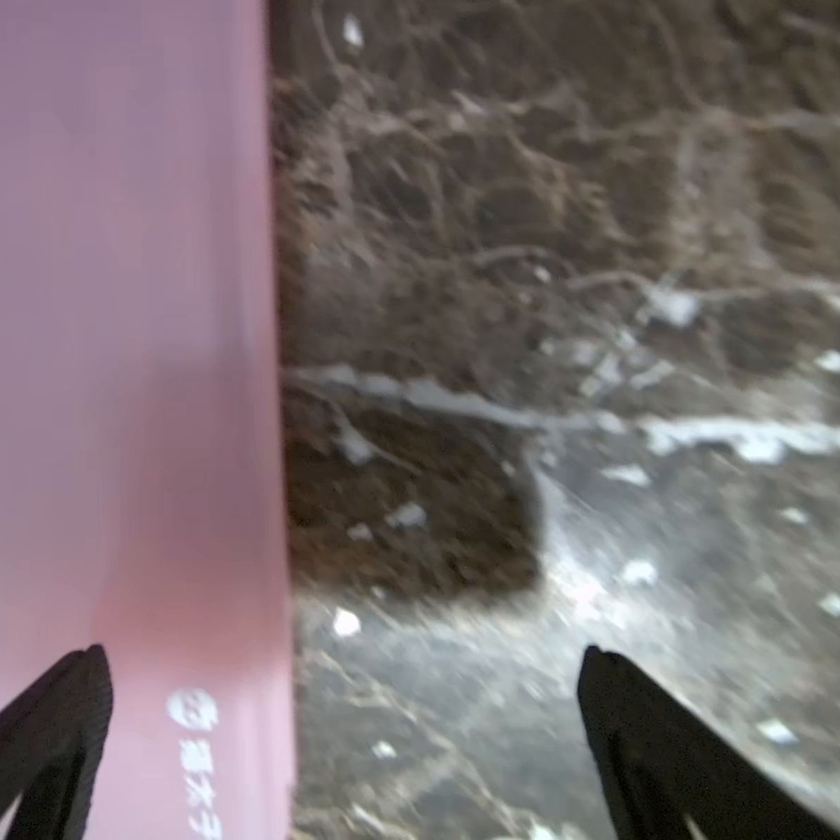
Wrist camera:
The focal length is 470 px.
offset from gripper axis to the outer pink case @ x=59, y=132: 0.060 m left, then 0.092 m up
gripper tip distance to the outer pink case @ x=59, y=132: 0.119 m
